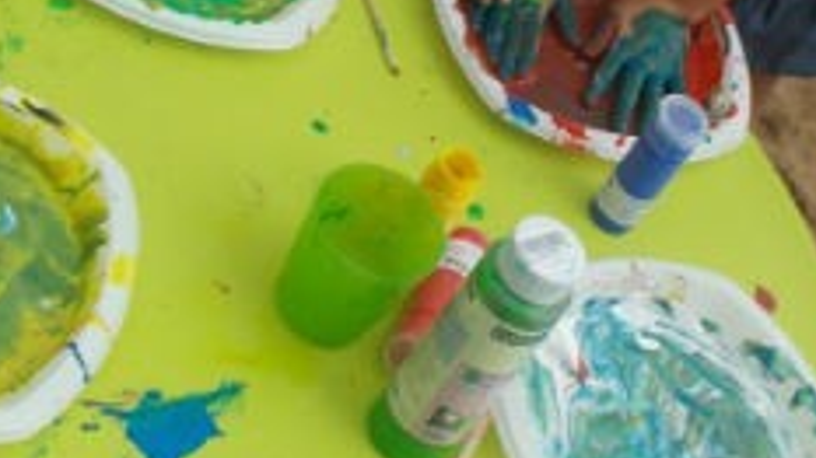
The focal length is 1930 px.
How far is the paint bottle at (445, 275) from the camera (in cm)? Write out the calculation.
Edges: (439, 154), (399, 356)
Real size ≈ 15.2 cm
Apparent size = √((439 - 399)² + (356 - 154)²) = 206 px
Depth = focal length × real size / apparent size = 1930 × 15.2 / 206 = 142.4 cm
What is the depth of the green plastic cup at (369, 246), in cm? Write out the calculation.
Edges: (401, 173), (310, 346)
Real size ≈ 13.6 cm
Apparent size = √((401 - 310)² + (346 - 173)²) = 195 px
Depth = focal length × real size / apparent size = 1930 × 13.6 / 195 = 134.6 cm
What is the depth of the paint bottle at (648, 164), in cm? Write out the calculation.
Edges: (697, 102), (599, 228)
Real size ≈ 12.1 cm
Apparent size = √((697 - 599)² + (228 - 102)²) = 160 px
Depth = focal length × real size / apparent size = 1930 × 12.1 / 160 = 146.0 cm
